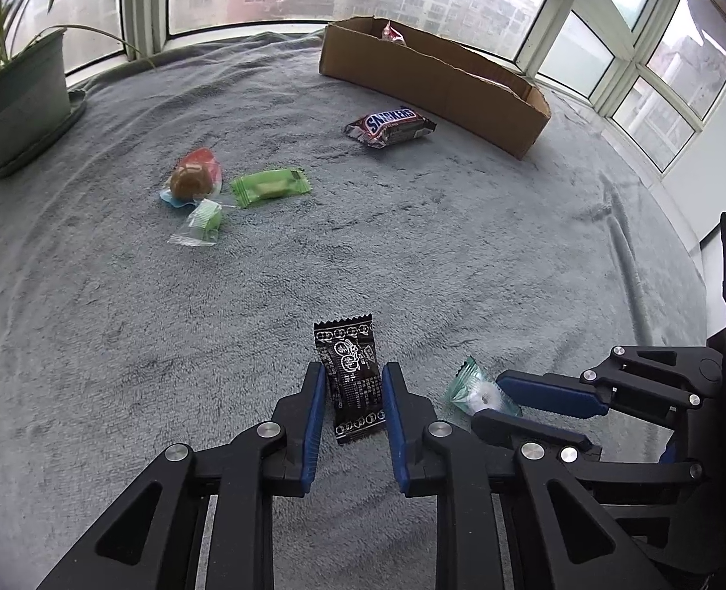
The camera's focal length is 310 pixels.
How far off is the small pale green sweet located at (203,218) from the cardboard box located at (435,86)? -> 25.1cm
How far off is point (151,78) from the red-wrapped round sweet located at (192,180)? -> 25.5cm
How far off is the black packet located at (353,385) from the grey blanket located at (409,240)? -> 9.5cm
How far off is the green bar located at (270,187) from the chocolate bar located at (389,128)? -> 10.4cm
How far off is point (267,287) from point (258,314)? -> 1.5cm
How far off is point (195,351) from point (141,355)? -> 2.8cm
